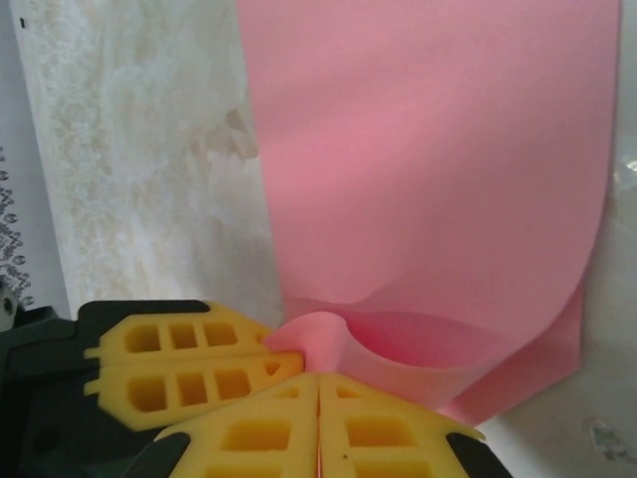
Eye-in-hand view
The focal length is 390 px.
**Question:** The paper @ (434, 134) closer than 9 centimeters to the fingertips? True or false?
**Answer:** true

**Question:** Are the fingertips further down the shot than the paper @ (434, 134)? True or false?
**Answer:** true

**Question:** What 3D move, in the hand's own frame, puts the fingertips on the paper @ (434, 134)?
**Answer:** right 2.6 centimeters / up 5.6 centimeters / forward 2.2 centimeters

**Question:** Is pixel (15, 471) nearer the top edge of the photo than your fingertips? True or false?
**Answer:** false

